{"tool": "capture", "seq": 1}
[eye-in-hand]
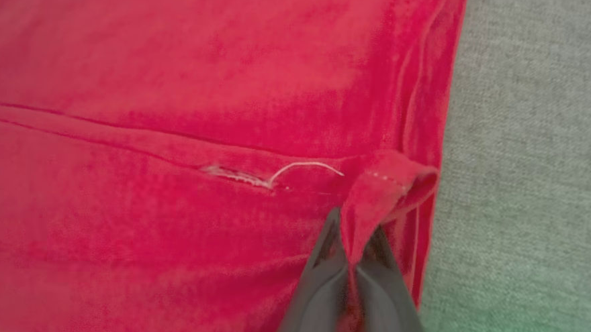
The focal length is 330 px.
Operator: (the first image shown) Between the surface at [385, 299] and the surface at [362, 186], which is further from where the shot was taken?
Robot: The surface at [362, 186]
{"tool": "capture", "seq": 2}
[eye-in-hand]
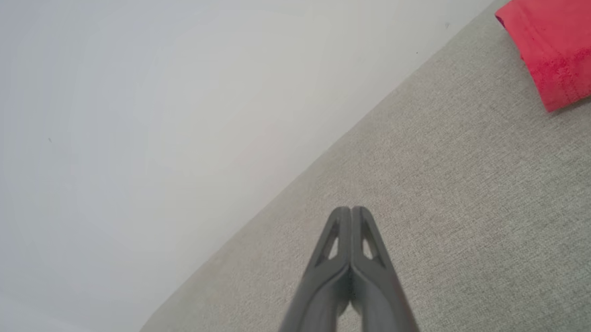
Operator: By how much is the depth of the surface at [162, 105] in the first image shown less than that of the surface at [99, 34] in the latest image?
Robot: 43.6 cm
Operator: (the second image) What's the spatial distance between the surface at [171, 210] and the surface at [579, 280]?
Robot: 72.2 cm
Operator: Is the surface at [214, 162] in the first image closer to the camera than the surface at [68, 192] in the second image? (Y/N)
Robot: Y
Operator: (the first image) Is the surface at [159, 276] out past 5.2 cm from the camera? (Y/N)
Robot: Y
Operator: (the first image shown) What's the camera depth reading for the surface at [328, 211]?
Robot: 9.3 cm
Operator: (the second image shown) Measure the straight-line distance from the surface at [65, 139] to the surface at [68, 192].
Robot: 12.5 cm
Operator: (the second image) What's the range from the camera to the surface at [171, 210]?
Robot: 74.2 cm
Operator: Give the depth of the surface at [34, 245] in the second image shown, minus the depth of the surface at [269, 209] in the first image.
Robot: 71.6 cm
